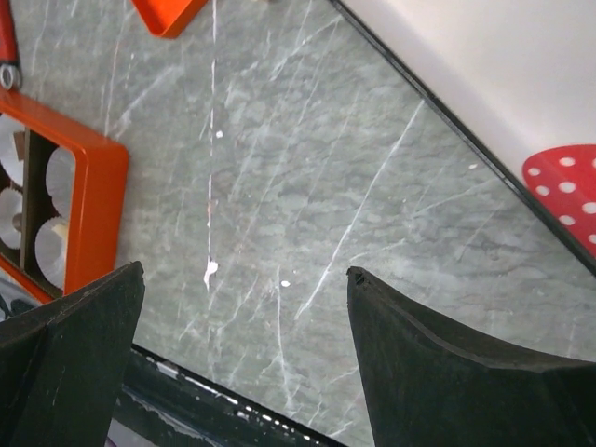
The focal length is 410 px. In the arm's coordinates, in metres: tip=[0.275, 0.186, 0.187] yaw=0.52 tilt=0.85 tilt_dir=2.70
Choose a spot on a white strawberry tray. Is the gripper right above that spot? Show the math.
White strawberry tray: pixel (528, 64)
Where the gripper would land: (384, 205)
Error right in the picture ≈ 0.078 m
Error up in the picture ≈ 0.090 m
Picture right, in the arm's axes = (cos(yaw), sin(yaw)) = (cos(0.52), sin(0.52)) = (0.868, 0.497)
Picture up, in the arm's axes = (-sin(yaw), cos(yaw)) = (-0.497, 0.868)
Move = error right * picture right + error up * picture up = 0.078 * (0.868, 0.497) + 0.090 * (-0.497, 0.868) = (0.023, 0.117) m
Goal = tip + move = (0.275, 0.186) + (0.023, 0.117) = (0.298, 0.303) m
Distance to move = sqrt(0.023^2 + 0.117^2) = 0.119 m
Lined up (within 0.02 m)? 0.119 >= 0.02, so no
